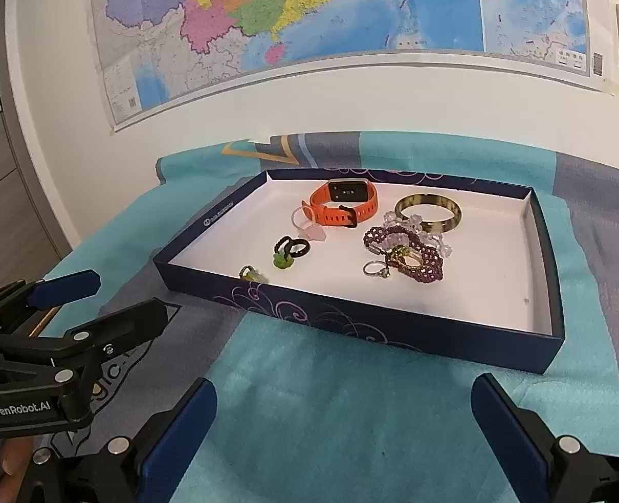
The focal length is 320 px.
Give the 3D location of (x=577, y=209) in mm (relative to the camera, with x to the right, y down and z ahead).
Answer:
(269, -55, 233)

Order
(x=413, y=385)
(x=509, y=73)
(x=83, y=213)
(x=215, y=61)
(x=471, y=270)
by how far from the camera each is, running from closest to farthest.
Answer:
(x=413, y=385) → (x=471, y=270) → (x=509, y=73) → (x=215, y=61) → (x=83, y=213)

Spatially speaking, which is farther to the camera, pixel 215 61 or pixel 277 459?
pixel 215 61

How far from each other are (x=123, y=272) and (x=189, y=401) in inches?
11.27

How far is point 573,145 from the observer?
0.883ft

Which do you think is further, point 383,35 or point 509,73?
point 383,35

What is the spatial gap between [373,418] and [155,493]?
112 mm

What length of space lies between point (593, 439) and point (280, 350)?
19.0 cm

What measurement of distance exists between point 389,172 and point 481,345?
0.697 ft

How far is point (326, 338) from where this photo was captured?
0.186m

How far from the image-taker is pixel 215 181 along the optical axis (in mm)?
503

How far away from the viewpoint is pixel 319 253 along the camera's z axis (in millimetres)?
259

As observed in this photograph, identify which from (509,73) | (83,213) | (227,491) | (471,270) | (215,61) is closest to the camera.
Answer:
(227,491)

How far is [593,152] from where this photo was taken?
0.256 meters

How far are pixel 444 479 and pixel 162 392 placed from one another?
0.172 meters

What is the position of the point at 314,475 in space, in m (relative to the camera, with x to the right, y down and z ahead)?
(0.000, 0.102, 0.118)

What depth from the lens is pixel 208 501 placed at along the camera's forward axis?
112 mm

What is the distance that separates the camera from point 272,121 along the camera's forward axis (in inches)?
18.15

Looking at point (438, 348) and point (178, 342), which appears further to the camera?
point (178, 342)

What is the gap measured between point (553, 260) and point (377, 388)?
0.138 metres

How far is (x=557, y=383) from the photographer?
119 mm

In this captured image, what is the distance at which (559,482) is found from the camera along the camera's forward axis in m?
0.039

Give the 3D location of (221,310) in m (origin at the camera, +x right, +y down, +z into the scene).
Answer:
(-0.067, 0.043, 0.226)
